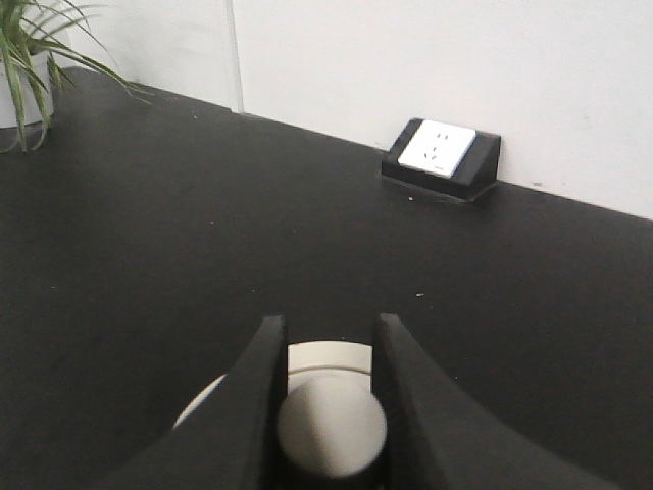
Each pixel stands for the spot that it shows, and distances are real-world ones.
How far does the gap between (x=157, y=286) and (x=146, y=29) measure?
867 millimetres

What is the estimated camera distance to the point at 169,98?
3.851 ft

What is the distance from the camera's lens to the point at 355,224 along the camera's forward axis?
645 mm

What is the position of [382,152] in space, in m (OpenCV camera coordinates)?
(0.095, -0.127, 0.850)

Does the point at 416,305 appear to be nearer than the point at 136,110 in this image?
Yes

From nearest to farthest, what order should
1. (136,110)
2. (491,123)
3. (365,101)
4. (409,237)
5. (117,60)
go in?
(409,237)
(491,123)
(365,101)
(136,110)
(117,60)

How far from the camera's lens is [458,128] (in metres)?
0.732

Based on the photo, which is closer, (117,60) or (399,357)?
(399,357)

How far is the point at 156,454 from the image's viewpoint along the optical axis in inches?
2.72

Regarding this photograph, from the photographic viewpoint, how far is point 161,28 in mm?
1148

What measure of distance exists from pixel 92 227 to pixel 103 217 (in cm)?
2.5

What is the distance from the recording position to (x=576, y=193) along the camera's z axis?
678 mm

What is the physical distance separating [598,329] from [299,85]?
65.7 centimetres

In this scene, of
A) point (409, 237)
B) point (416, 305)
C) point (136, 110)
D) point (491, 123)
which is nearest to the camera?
point (416, 305)

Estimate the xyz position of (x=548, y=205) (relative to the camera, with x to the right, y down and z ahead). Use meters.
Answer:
(0.293, -0.029, 0.669)

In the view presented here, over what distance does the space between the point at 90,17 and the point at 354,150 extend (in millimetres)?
880

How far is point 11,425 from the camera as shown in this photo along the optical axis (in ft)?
1.295

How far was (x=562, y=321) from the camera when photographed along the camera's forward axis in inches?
18.83

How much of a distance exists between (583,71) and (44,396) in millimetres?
660

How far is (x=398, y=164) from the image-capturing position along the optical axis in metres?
0.740

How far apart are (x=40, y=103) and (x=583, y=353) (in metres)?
1.010

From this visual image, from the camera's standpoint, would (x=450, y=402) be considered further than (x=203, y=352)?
No

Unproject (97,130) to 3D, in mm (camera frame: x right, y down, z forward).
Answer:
(-448, -192, 998)
